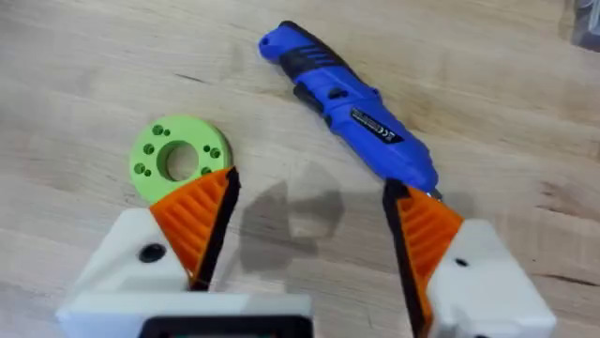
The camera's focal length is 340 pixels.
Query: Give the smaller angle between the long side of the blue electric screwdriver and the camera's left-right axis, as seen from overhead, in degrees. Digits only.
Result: 45
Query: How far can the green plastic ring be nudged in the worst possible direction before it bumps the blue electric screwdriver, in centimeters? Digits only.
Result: 8
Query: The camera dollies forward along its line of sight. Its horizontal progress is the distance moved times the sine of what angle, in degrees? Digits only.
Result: 8
